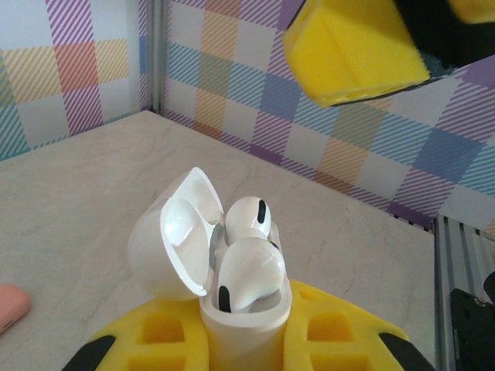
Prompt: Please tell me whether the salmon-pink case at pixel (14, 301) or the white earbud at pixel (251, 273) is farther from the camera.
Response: The salmon-pink case.

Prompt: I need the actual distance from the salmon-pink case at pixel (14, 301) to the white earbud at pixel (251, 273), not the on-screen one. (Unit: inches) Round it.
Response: 14 in.

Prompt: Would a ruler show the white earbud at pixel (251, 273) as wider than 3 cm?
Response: No.

